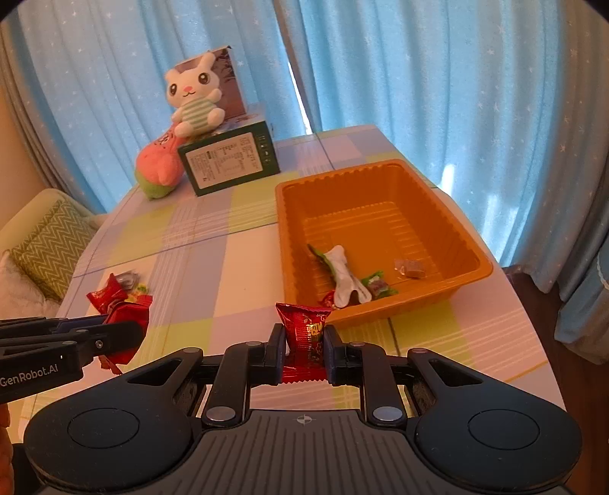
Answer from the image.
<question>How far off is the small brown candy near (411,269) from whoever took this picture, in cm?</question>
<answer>Around 33.6 centimeters.</answer>
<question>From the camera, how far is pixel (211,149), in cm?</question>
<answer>About 54.7 centimeters from the camera.</answer>
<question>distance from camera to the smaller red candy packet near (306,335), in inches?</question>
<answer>It's about 5.4 inches away.</answer>
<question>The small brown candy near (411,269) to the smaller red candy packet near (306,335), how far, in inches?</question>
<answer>Around 9.5 inches.</answer>
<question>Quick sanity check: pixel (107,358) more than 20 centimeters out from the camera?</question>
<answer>no</answer>
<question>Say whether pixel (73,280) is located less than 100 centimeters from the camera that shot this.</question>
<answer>yes</answer>
